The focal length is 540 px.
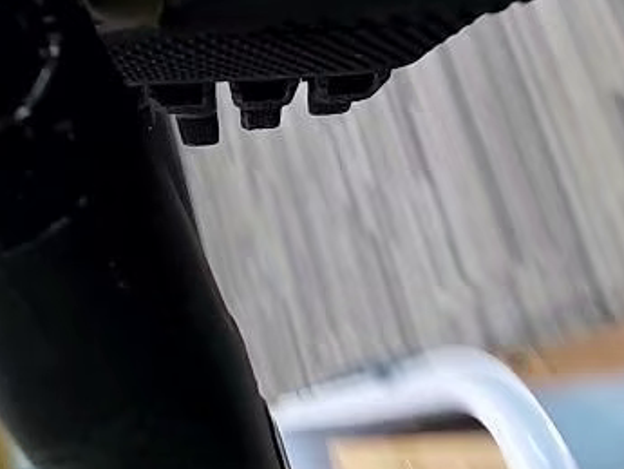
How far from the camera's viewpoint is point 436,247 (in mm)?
1017

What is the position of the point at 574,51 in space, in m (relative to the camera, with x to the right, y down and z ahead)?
(0.313, -0.222, 0.767)

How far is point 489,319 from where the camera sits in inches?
36.94

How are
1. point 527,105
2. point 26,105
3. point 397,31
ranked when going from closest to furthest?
point 26,105, point 397,31, point 527,105

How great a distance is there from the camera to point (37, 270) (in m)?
0.055

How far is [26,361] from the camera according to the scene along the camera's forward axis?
2.35 inches

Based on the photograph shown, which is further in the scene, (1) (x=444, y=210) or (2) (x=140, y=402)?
(1) (x=444, y=210)

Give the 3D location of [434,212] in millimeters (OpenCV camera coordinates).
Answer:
(206, -36, 1010)

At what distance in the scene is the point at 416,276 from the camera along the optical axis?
42.14 inches

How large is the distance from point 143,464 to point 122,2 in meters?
0.059

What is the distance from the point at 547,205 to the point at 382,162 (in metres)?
0.355

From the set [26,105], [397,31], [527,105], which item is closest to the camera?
[26,105]

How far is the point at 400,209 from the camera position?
3.559 feet

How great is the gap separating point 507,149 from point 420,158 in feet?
0.584

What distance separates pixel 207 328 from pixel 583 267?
808 mm

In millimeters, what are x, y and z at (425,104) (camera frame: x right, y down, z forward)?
(183, -217, 991)

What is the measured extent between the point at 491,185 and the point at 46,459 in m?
0.890

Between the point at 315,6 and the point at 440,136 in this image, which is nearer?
the point at 315,6

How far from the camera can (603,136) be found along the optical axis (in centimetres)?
75.0

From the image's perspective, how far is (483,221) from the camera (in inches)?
36.33

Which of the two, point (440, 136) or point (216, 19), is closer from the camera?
point (216, 19)

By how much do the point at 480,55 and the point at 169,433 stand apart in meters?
0.904

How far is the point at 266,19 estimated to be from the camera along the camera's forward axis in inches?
2.61
